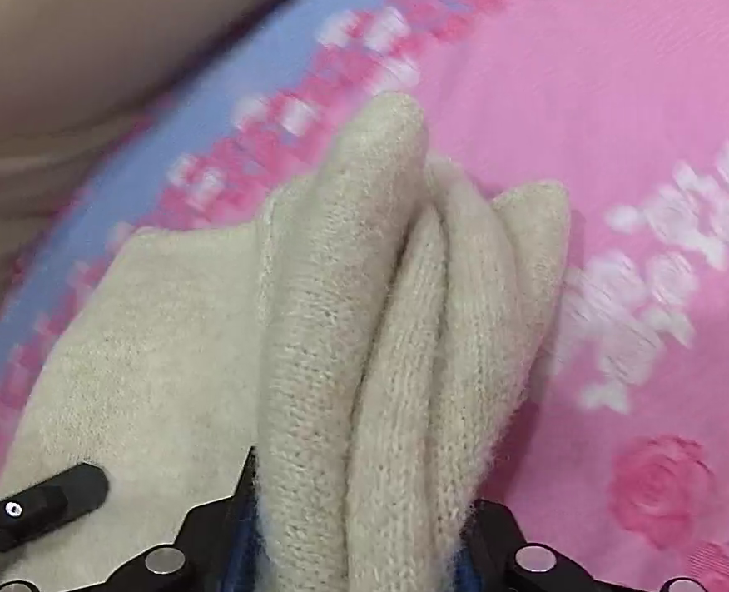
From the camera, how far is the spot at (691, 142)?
19.8 cm

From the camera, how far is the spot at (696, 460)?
15.2 cm

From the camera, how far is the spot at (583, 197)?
22.1 cm

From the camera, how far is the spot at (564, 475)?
18.0 cm

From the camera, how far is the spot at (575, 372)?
19.4 cm

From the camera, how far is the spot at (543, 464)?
18.6 cm

